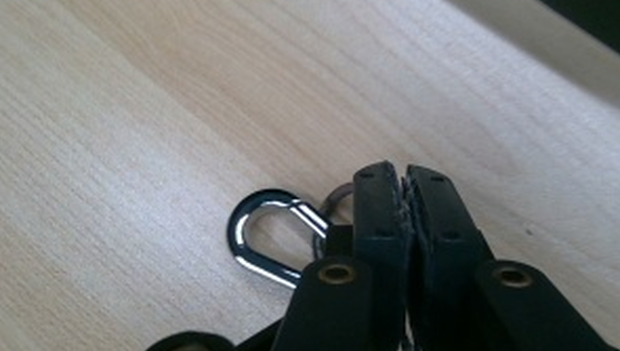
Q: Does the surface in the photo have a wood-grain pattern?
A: Yes, it has a light wood-grain pattern.
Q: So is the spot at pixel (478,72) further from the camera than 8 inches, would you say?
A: no
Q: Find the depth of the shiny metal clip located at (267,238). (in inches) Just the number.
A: 5.2
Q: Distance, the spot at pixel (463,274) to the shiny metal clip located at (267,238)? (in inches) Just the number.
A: 2.7
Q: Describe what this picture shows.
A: A black two-fingered gripper reaches in from the bottom of the picture over a light wood-grain surface. A shiny metal carabiner with a ring attached lies next to its fingers, partly hidden by them. The rest of the surface is mostly empty, with a dark area in the top right corner.
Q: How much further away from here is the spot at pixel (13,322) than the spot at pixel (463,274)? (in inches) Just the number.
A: 2.7
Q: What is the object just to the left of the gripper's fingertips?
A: A shiny metal carabiner clip
